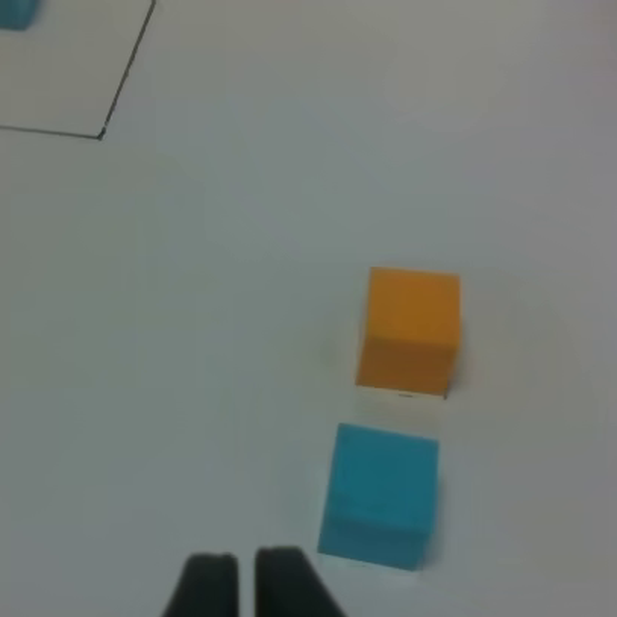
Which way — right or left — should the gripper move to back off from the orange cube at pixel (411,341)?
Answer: left
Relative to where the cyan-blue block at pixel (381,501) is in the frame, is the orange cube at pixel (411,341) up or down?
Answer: up
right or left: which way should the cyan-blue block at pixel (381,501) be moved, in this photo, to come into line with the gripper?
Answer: left
